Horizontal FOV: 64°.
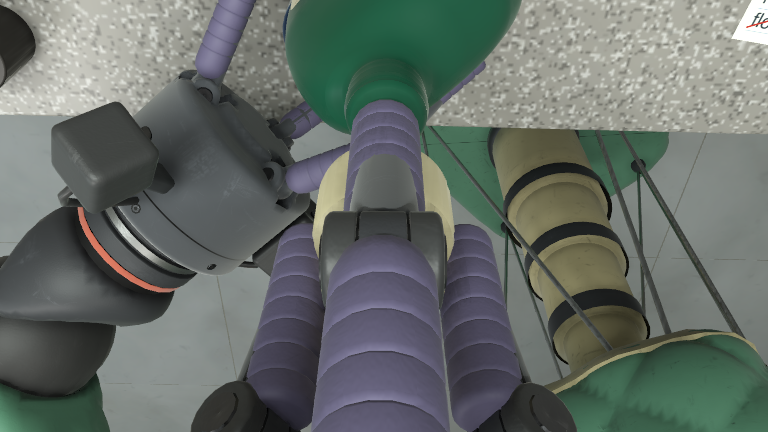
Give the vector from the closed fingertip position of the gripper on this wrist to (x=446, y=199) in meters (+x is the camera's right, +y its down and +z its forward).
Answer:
(0.013, -0.009, 0.000)

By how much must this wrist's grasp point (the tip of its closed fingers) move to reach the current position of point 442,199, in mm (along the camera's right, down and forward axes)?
(12, -9, -2)

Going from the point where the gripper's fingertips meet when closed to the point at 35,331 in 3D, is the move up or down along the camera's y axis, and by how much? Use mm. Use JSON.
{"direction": "down", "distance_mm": 47}

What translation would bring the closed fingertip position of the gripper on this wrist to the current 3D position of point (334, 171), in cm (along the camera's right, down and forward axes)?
(-1.1, -1.5, 0.2)

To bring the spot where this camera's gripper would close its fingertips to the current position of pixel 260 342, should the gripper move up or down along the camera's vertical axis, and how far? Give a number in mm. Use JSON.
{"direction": "down", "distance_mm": 19}

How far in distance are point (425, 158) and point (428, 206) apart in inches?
0.59

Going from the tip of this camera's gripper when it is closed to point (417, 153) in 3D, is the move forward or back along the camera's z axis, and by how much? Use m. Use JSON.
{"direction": "back", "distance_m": 0.019}

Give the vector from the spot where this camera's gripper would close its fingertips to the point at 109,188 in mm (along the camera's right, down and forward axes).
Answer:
(-85, -14, 59)

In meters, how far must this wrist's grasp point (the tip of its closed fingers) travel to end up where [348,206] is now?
0.034

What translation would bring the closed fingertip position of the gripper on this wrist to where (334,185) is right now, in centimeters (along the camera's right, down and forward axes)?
(-1.1, -1.2, -0.3)

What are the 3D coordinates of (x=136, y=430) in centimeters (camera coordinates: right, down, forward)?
(-87.4, 75.8, 219.3)

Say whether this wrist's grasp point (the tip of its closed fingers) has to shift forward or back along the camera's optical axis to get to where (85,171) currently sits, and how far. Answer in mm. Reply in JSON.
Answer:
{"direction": "forward", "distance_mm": 52}

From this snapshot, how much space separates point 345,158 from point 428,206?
0.023m

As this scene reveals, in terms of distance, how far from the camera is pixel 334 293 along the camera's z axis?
72 mm

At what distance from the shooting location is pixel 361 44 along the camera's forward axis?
18.5 cm

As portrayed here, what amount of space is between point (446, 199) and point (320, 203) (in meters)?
0.027

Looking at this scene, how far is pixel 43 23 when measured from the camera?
355 millimetres

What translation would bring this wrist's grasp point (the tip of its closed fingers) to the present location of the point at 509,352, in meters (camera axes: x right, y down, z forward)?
(0.023, 0.020, -0.016)

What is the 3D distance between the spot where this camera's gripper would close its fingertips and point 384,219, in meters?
0.051

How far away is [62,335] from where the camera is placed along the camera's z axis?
11.36 inches
